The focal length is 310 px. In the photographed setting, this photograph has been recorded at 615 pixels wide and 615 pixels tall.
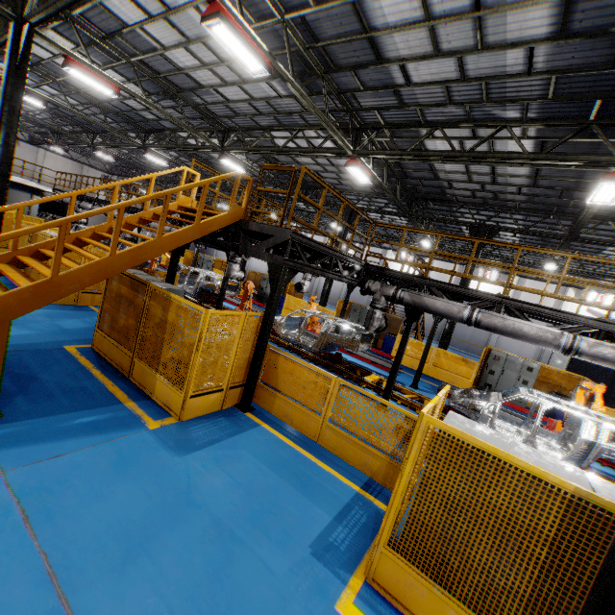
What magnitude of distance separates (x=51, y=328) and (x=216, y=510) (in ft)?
24.8

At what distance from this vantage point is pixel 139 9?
28.0 ft

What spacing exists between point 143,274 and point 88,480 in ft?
16.9

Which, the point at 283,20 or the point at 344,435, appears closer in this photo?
the point at 344,435

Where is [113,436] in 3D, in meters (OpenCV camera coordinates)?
(-3.16, 2.11, 5.02)

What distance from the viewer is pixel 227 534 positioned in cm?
388

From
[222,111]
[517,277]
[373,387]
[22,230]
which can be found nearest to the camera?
[22,230]

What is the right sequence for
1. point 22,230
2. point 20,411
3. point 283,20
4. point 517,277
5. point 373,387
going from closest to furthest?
point 22,230, point 20,411, point 283,20, point 373,387, point 517,277

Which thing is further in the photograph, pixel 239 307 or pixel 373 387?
pixel 239 307

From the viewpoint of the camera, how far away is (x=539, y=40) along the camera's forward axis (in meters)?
6.19

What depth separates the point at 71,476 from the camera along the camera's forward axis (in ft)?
13.4

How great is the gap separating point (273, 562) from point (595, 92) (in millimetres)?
11210

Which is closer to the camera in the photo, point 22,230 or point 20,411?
point 22,230

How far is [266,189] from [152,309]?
369cm

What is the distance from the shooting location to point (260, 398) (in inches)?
294

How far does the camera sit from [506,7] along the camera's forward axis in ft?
18.7

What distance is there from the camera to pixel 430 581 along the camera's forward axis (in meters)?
3.43

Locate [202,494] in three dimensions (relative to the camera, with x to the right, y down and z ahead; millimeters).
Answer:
(-1501, 2666, 4387)

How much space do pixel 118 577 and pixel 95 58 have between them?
55.3 ft

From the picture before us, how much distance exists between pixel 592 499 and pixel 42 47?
20.6 metres

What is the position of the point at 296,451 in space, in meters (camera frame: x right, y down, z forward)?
(-0.22, 2.83, 6.05)

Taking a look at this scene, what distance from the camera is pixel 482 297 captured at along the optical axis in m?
8.07

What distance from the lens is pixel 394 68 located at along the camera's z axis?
8.15 m
